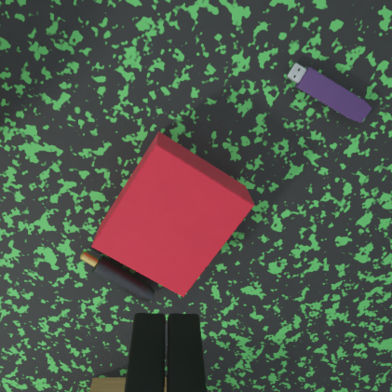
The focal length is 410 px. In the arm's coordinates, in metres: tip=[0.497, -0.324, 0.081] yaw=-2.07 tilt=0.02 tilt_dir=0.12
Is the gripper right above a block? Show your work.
Block: at (172, 216)
Spot straight below the gripper: (169, 221)
Offset right in the image ≈ 0.001 m
Offset up in the image ≈ 0.002 m
Image right, in the arm's axes = (cos(yaw), sin(yaw)) = (cos(-2.07), sin(-2.07)) = (-0.479, -0.878)
Image up, in the arm's axes = (-sin(yaw), cos(yaw)) = (0.878, -0.479)
Move = offset right × image right + offset up × image up = 0.001 × (-0.479, -0.878) + 0.002 × (0.878, -0.479) = (0.001, -0.002) m
Goal = tip + move = (0.497, -0.324) + (0.001, -0.002) = (0.498, -0.326) m
Distance to move = √(0.001² + (-0.002)²) = 0.002 m
Lined up (within 0.02 m)? 0.002 < 0.02, so yes
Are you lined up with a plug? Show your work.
Plug: at (119, 276)
Spot straight below the gripper: (169, 221)
Offset right in the image ≈ -0.029 m
Offset up in the image ≈ -0.045 m
Image right, in the arm's axes = (cos(yaw), sin(yaw)) = (cos(-2.07), sin(-2.07)) = (-0.479, -0.878)
Image up, in the arm's axes = (-sin(yaw), cos(yaw)) = (0.878, -0.479)
Move = offset right × image right + offset up × image up = -0.029 × (-0.479, -0.878) + (-0.045) × (0.878, -0.479) = (-0.026, 0.047) m
Goal = tip + move = (0.497, -0.324) + (-0.026, 0.047) = (0.471, -0.277) m
Distance to move = √((-0.026)² + 0.047²) = 0.054 m
Lined up (within 0.02 m)? 0.054 ≥ 0.02, so no
